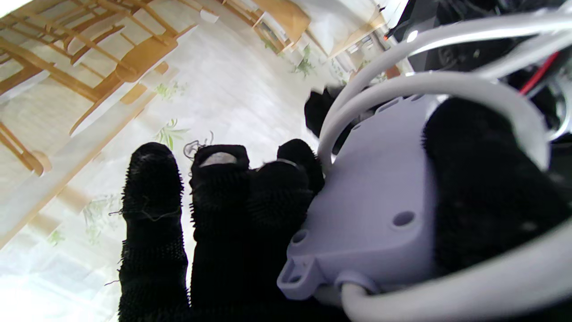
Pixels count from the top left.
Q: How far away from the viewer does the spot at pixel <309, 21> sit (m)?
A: 0.913
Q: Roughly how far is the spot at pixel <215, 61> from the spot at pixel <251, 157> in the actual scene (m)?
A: 0.278
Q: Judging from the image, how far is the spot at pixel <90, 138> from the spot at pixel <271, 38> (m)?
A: 0.579
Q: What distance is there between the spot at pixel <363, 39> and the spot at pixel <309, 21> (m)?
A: 0.302
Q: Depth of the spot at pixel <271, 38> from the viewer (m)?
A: 0.784
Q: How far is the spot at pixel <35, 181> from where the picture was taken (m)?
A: 0.427
